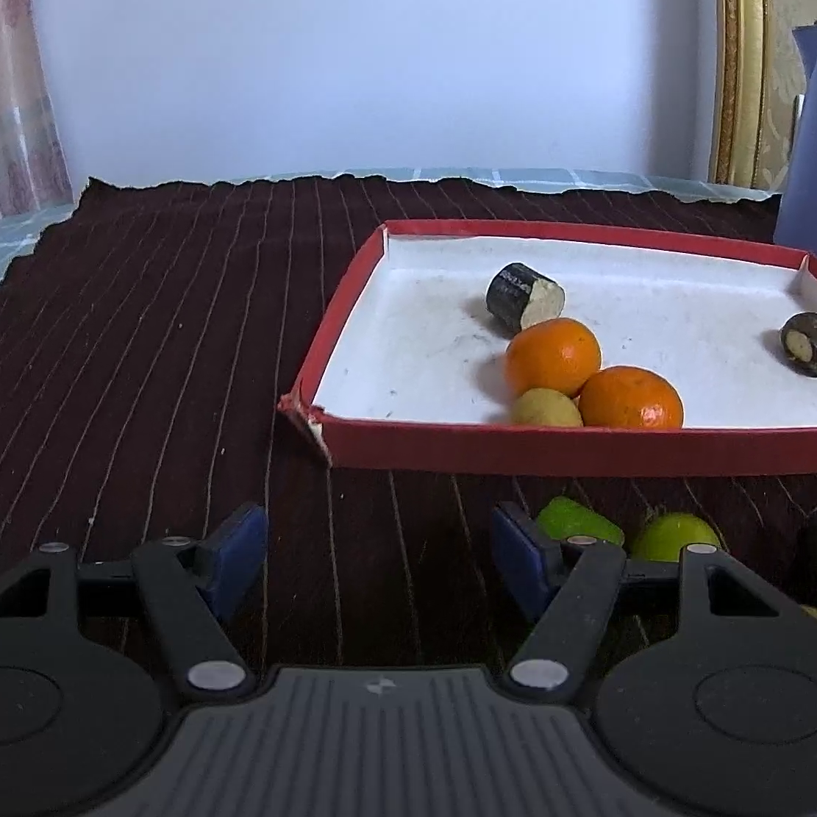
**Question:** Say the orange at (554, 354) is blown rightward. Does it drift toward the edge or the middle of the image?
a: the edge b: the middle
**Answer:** a

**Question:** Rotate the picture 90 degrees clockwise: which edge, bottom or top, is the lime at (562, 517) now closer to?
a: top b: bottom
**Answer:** b

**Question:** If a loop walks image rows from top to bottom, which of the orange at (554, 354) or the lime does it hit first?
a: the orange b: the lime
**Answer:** a

